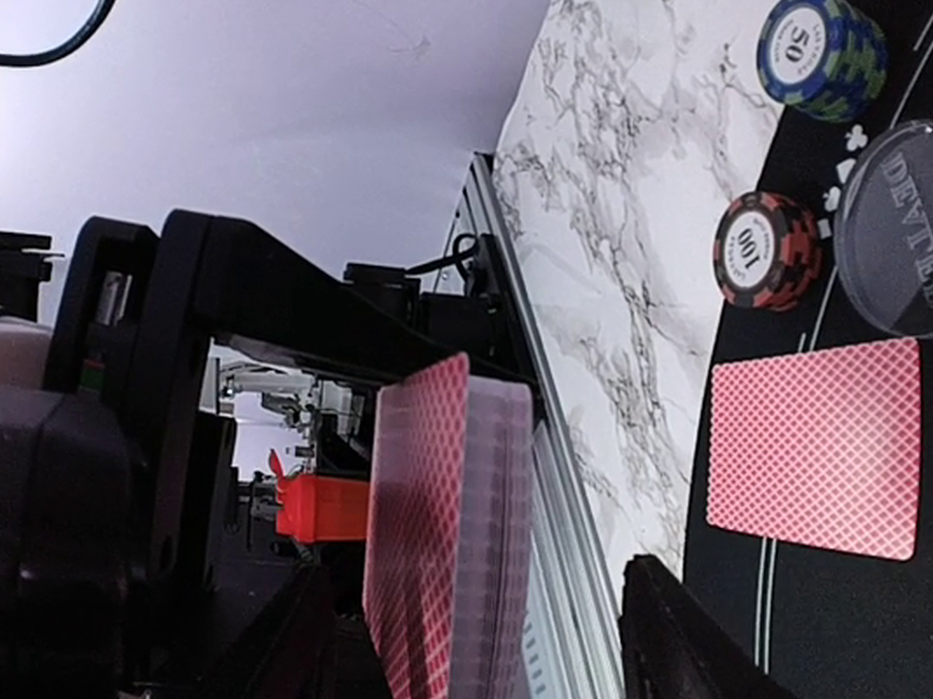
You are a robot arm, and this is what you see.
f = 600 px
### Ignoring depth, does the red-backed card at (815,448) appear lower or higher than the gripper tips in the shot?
higher

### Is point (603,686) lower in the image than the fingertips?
yes

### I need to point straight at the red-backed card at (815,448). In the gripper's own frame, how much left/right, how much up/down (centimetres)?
right 10.9 cm / down 3.2 cm

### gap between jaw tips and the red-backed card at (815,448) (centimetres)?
13.1 cm

